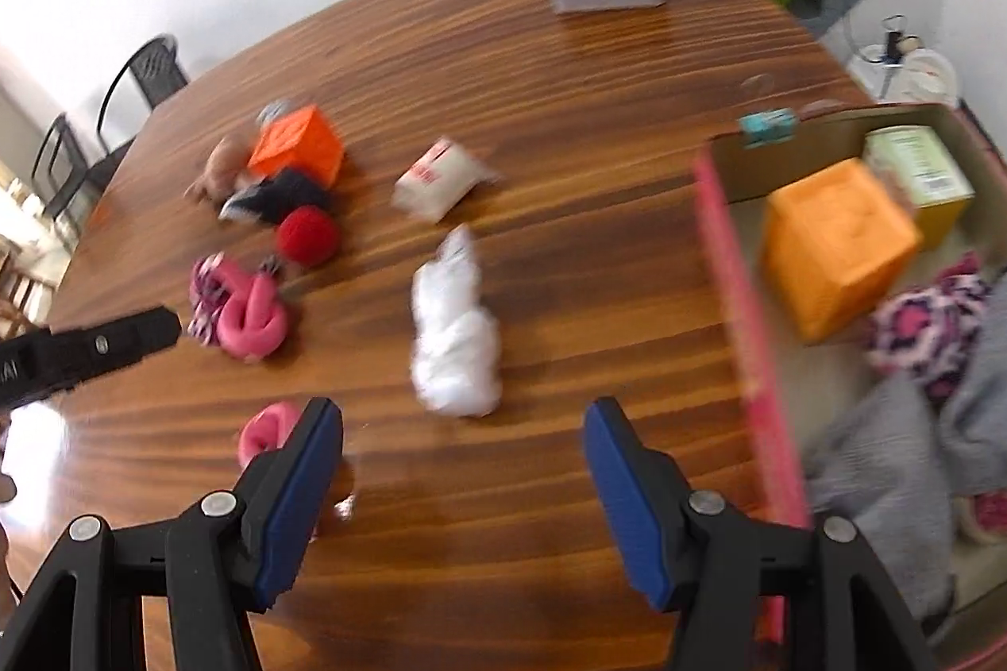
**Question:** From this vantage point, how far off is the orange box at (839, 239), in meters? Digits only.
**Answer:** 0.153

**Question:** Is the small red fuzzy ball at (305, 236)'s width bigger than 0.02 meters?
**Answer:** yes

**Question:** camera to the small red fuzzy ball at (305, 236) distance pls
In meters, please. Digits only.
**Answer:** 0.313

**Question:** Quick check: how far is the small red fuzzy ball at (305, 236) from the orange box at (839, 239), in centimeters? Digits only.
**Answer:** 30.2

